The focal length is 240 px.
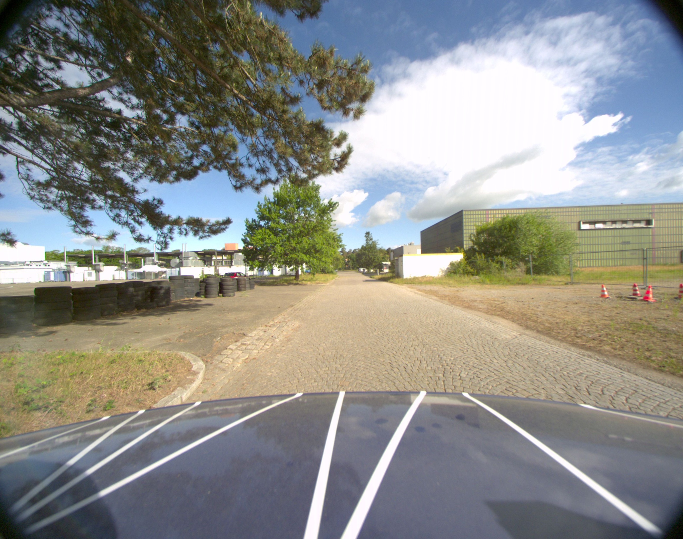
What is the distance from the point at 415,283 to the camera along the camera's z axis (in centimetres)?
1988

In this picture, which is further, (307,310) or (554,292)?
(554,292)

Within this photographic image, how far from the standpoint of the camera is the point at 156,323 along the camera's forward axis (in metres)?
7.74

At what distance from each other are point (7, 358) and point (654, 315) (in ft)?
48.2

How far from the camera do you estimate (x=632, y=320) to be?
6098 millimetres

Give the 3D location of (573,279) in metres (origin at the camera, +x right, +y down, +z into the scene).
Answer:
(16.78, 0.50, 17.46)

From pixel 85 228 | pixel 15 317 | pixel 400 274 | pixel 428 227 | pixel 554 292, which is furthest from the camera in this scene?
pixel 428 227

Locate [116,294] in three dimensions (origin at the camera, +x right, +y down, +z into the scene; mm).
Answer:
(-8684, 868, 9204)

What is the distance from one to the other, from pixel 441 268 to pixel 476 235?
1039cm

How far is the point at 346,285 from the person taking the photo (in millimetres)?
22384

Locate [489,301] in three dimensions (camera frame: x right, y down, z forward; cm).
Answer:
(608, 123, 995)

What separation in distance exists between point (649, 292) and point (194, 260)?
2787 inches

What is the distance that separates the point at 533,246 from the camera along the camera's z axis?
24195 mm

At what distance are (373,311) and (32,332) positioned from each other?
10197 mm

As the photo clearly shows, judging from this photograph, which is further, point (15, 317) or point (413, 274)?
point (413, 274)

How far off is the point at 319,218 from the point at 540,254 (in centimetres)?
2415

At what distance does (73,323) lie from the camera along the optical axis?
7.78m

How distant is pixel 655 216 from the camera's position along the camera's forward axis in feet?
123

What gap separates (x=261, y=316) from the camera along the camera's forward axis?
859cm

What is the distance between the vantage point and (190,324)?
7.44 metres

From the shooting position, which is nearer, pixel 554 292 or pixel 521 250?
pixel 554 292

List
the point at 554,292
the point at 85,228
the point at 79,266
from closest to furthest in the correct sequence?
the point at 85,228 → the point at 554,292 → the point at 79,266

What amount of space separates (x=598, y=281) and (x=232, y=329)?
21546 millimetres
